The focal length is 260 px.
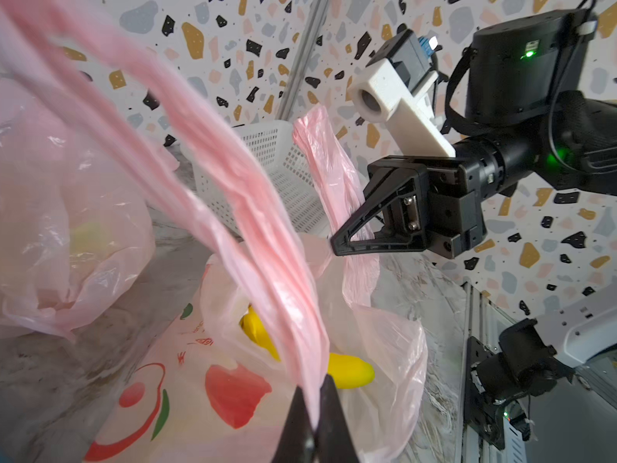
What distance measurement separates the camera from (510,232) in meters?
0.640

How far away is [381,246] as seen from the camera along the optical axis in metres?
0.216

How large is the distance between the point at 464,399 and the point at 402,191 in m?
0.429

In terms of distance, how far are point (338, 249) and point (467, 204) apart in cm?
9.8

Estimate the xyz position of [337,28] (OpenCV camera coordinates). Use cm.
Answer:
(7.9, -50.2, 70.1)

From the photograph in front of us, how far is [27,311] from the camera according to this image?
0.201 meters

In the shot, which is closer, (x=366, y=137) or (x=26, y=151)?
(x=26, y=151)

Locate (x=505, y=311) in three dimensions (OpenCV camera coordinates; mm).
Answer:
(555, 211, 699)

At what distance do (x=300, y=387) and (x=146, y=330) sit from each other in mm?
299

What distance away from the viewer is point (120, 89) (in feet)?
1.504

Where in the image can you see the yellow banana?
(346, 370)

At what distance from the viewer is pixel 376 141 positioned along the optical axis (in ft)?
2.435

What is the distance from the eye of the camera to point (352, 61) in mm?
708

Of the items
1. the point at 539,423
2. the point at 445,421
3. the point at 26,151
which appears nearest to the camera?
the point at 26,151

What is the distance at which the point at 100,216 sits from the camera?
23.8 centimetres

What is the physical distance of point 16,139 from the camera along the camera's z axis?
0.212m

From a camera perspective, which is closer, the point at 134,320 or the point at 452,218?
the point at 452,218

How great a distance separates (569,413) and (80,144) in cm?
94.7
